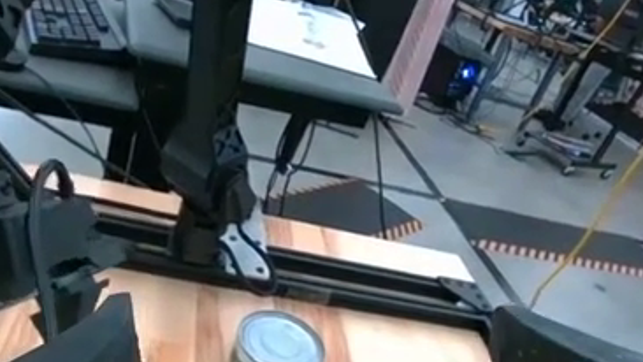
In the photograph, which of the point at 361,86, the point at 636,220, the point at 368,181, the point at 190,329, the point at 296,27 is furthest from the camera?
the point at 636,220

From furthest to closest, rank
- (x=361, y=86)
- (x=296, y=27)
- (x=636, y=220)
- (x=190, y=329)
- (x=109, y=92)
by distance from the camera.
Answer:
(x=636, y=220), (x=296, y=27), (x=361, y=86), (x=109, y=92), (x=190, y=329)

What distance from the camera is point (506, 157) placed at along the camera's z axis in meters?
4.745

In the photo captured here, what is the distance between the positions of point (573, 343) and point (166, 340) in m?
0.496

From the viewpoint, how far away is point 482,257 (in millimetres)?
2987

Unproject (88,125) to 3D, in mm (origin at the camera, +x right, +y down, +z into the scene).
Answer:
(-347, -82, 830)

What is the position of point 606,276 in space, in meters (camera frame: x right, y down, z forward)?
(1.583, 0.541, 3.291)

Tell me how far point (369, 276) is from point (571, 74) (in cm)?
488.8

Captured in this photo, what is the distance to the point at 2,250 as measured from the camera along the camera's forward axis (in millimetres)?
285

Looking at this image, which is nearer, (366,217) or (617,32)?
(366,217)

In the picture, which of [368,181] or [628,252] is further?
[628,252]

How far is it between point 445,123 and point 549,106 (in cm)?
115.7

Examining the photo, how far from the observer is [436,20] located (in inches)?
154.78

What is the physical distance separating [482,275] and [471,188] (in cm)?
110.4

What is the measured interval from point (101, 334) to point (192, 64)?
17.60 inches

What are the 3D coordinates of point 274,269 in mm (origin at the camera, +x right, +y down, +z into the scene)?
(-54, 101, 641)

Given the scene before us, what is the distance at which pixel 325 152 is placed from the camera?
3.557m

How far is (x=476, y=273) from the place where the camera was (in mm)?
2831

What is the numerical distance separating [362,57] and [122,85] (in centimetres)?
49.4

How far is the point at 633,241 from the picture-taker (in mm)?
3934

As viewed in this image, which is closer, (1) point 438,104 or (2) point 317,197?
(2) point 317,197

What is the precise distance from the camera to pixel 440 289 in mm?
760

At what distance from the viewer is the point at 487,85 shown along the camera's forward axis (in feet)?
17.587
